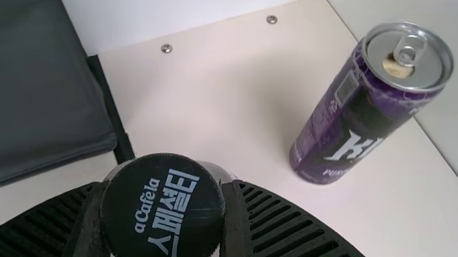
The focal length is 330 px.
Input: At which pixel can you see the purple can, and how far away, in inches? It may not be in the frame, in which case answer NOT_FOUND.
Output: (357, 115), 9 inches
